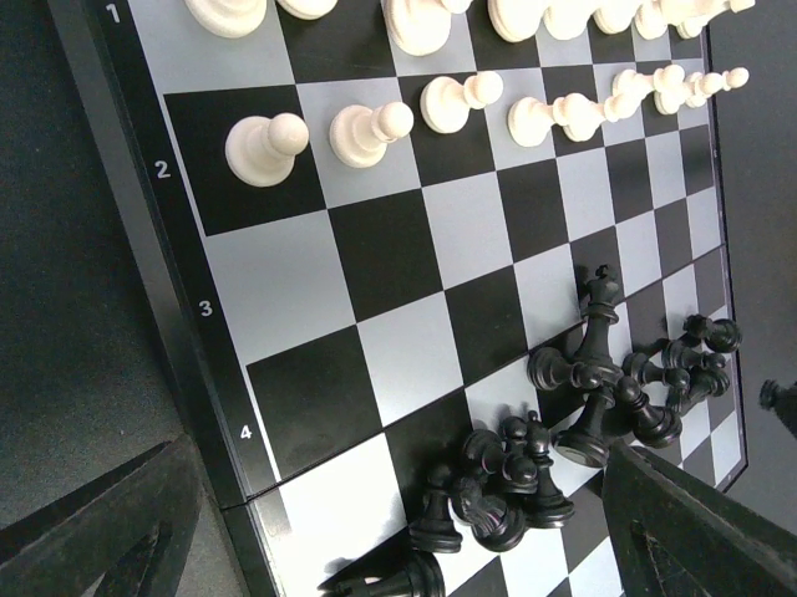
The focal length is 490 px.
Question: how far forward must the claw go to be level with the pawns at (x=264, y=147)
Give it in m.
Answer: 0.034 meters

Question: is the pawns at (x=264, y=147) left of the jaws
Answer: Yes

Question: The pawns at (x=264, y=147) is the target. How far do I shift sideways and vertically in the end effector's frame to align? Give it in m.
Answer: Left 0.030 meters; up 0.056 meters

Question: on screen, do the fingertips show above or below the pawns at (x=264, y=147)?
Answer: Below

